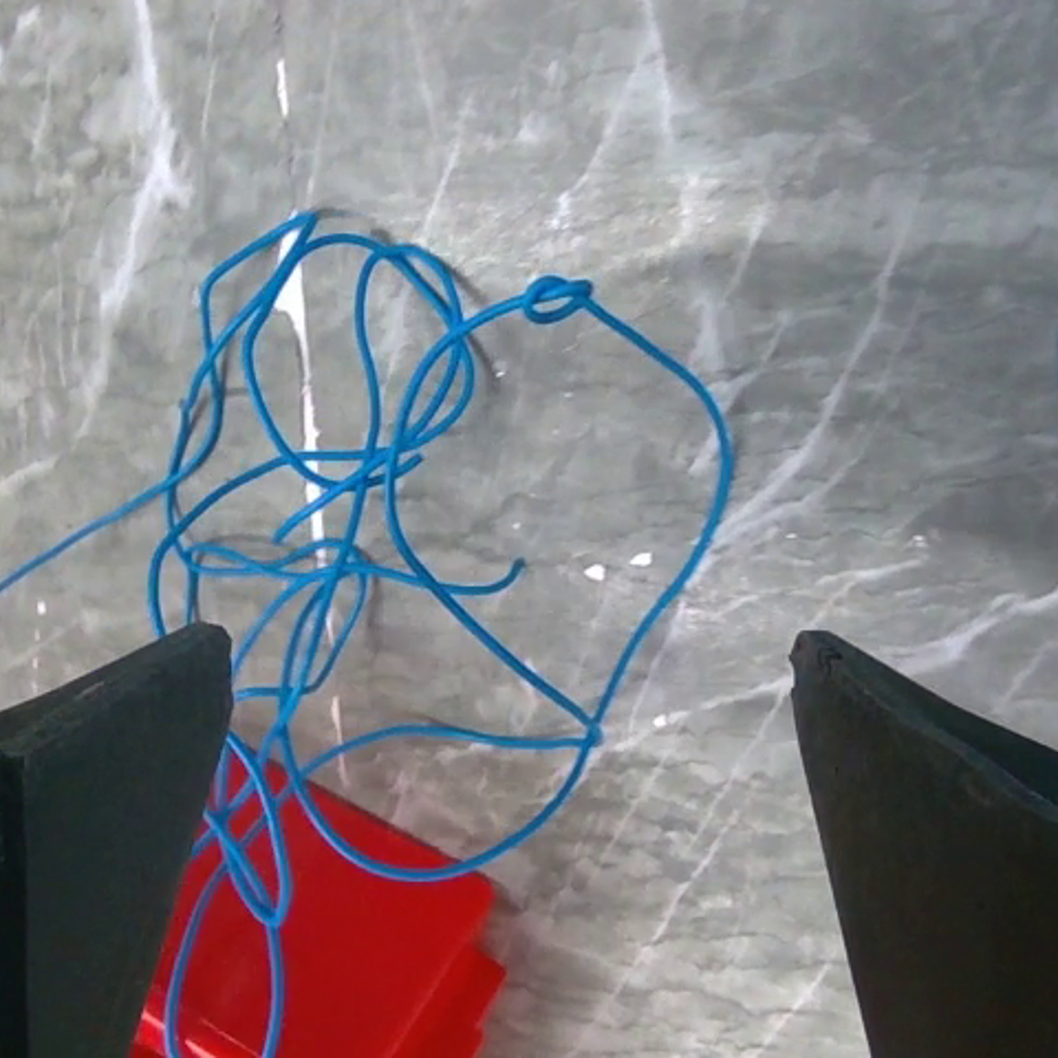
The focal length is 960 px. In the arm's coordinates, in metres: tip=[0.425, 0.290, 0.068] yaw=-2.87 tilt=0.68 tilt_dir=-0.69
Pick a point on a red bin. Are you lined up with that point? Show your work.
Red bin: pixel (353, 970)
Going straight down, the gripper lands at: (627, 539)
Error right in the picture ~ -0.050 m
Error up in the picture ~ -0.100 m
Picture right, in the arm's axes = (cos(yaw), sin(yaw)) = (cos(-2.87), sin(-2.87)) = (-0.963, -0.268)
Picture up, in the arm's axes = (-sin(yaw), cos(yaw)) = (0.268, -0.963)
Move = error right * picture right + error up * picture up = -0.050 * (-0.963, -0.268) + (-0.100) * (0.268, -0.963) = (0.021, 0.110) m
Goal = tip + move = (0.425, 0.290) + (0.021, 0.110) = (0.446, 0.400) m
Distance to move = sqrt(0.021**2 + 0.110**2) = 0.112 m
Lined up (within 0.02 m)? 0.112 >= 0.02, so no
